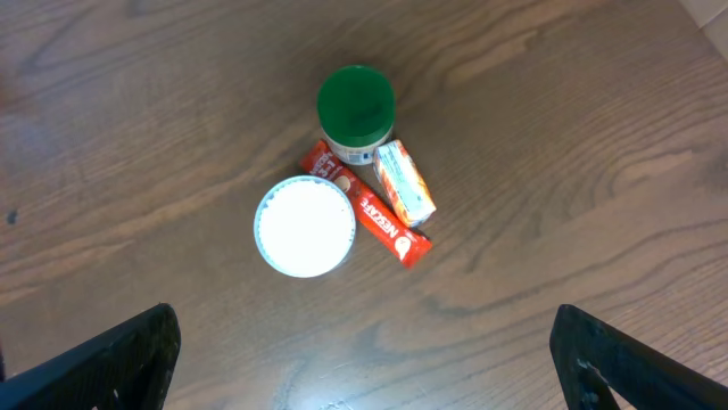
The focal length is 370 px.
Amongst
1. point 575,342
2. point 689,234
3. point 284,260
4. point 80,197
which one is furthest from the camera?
point 80,197

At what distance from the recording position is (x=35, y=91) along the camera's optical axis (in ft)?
1.356

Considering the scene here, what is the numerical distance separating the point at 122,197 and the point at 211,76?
0.526ft

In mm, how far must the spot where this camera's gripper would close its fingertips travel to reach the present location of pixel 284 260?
196

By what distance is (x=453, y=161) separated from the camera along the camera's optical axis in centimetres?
37.9

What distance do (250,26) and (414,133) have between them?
22.4 cm

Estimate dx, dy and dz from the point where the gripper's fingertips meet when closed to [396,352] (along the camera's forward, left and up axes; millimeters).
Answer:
(252, -34, -105)

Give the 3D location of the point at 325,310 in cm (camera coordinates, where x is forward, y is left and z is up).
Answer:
(35.7, 3.3, -10.3)

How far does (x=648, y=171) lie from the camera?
0.370m

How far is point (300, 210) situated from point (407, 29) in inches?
9.97

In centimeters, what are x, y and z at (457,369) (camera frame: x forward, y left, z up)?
(34.2, -9.1, -15.5)

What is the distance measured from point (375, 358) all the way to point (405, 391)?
1.56 inches

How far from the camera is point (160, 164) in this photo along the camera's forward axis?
0.391 m

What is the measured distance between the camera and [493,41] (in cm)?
40.3

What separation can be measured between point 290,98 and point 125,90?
0.188 m

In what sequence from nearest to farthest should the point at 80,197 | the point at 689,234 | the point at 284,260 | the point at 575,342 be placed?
the point at 575,342
the point at 284,260
the point at 689,234
the point at 80,197

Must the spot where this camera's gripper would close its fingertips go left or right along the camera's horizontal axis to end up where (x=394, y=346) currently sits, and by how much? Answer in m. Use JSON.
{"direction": "right", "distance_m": 0.032}

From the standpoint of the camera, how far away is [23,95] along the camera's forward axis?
1.354ft

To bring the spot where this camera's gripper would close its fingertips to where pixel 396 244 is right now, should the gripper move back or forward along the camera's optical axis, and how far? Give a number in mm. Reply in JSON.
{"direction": "forward", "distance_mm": 258}

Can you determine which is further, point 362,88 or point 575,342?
point 362,88

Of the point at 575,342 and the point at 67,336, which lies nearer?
the point at 575,342

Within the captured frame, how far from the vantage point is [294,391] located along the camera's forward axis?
34.4 centimetres

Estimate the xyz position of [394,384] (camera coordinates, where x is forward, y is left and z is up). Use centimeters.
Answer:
(34.2, -3.1, -16.8)

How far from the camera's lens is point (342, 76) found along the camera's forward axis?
1.014 feet

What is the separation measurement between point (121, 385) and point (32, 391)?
0.76 inches

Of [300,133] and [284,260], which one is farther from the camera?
[300,133]

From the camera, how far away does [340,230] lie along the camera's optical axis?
0.287 metres
